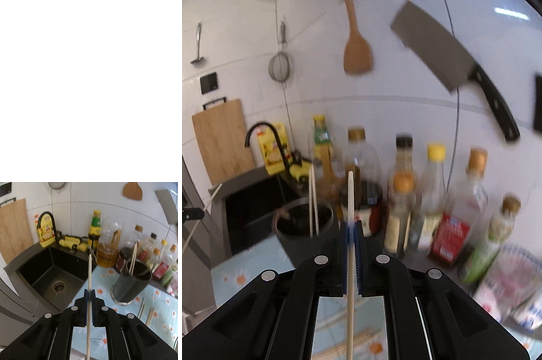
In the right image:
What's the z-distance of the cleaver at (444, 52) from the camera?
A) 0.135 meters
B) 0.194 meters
B)

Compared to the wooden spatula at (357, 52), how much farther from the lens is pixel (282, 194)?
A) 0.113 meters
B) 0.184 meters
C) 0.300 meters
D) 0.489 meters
D)

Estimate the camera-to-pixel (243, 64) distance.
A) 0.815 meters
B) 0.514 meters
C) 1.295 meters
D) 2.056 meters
B)

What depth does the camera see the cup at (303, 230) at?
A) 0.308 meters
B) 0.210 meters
A)

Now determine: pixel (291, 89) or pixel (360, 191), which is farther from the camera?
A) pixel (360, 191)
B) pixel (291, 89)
B)

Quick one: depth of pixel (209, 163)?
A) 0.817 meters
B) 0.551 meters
B)

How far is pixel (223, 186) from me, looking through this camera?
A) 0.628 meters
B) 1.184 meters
A)

